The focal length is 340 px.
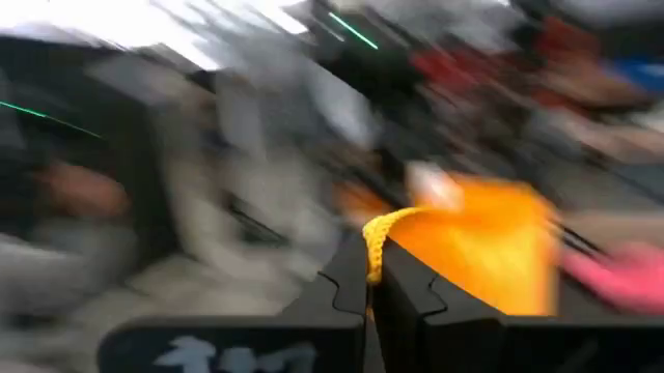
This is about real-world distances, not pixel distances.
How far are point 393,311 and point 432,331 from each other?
0.021m

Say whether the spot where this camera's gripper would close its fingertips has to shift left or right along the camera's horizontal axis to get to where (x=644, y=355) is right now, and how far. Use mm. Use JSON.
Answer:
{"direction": "right", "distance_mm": 23}

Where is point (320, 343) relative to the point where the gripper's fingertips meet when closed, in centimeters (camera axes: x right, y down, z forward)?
(-1.2, -0.2, -7.4)

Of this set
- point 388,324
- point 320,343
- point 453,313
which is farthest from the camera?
point 388,324

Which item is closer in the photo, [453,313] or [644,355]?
[644,355]

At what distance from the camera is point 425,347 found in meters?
0.057

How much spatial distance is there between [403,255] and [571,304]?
49.9cm

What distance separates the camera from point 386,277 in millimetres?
80

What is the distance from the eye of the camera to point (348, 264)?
8.0 cm

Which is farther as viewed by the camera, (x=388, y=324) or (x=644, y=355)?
(x=388, y=324)

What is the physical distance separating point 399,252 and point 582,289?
53.9 cm

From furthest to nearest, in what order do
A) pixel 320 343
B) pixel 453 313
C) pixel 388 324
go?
pixel 388 324 > pixel 453 313 > pixel 320 343

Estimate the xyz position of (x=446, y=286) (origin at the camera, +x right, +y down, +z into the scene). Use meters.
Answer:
(0.023, 0.020, 0.069)

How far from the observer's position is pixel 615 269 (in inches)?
20.07

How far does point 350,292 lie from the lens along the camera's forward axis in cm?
6.6

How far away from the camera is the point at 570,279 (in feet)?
1.679

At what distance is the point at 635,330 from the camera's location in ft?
0.114

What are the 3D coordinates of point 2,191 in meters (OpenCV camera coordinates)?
(-1.475, 0.017, 1.482)

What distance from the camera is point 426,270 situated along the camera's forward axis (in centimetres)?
7.7

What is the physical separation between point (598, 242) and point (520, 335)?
73.2cm

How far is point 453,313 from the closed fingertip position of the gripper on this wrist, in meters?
0.052

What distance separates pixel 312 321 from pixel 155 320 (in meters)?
0.017

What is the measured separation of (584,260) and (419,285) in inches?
24.19

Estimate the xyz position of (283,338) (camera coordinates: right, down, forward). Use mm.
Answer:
(-5, 16, 35)

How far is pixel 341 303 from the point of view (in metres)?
0.062

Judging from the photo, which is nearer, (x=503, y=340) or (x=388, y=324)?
(x=503, y=340)
